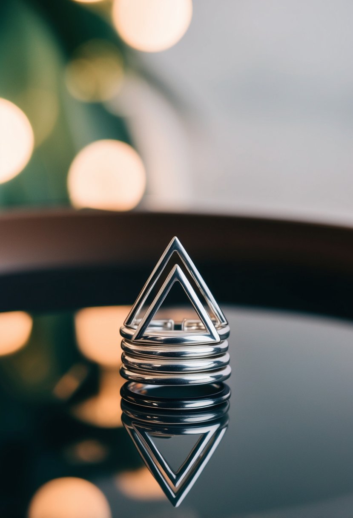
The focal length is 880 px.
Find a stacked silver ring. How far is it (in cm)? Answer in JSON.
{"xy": [174, 337], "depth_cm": 16.6}
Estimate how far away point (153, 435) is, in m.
0.147
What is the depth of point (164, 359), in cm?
16.5
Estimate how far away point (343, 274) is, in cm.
23.9
